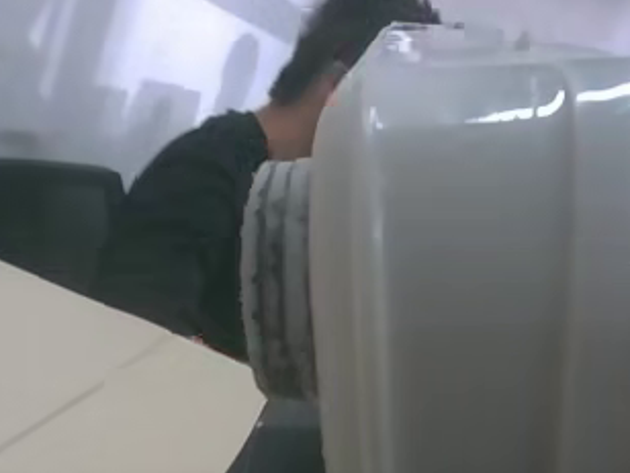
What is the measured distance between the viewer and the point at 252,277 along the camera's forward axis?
0.218ft

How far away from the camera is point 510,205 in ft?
0.183

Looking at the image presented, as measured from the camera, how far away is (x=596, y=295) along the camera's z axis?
0.178ft

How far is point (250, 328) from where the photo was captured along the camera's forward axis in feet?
0.220

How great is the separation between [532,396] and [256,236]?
2.6 centimetres

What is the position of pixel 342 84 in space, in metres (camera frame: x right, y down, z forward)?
(0.002, -0.012, 0.064)

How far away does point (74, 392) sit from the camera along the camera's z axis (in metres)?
0.584

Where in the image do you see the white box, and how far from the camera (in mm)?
(520, 418), 54 mm

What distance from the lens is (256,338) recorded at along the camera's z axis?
6.6 cm

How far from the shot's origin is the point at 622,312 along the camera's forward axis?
5.4cm

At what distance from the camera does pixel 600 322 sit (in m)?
0.054

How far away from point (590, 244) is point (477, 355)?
1.1 cm

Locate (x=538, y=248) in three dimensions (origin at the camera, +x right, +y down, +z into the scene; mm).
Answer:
(15, 1, 55)
